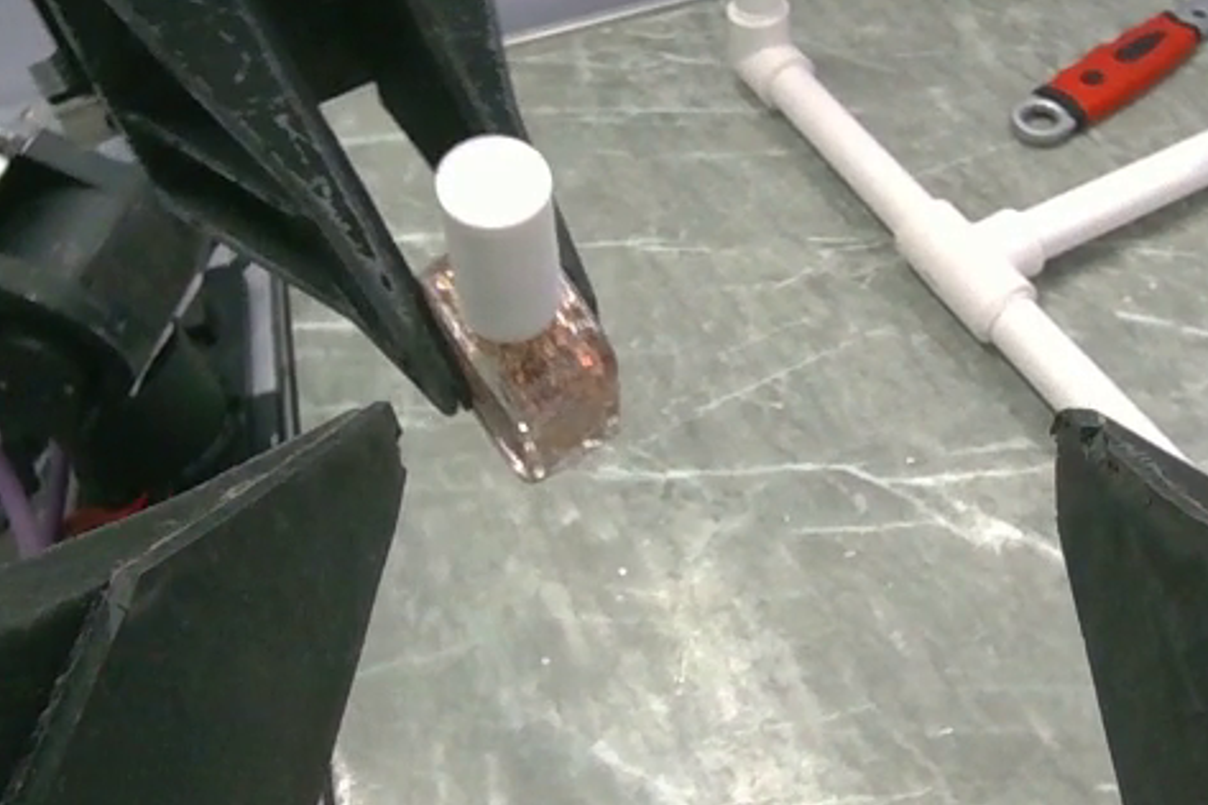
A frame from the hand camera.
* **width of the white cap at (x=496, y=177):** 15 millimetres
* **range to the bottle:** 165 millimetres
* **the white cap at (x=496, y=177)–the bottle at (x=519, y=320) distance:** 24 millimetres
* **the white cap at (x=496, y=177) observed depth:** 151 millimetres
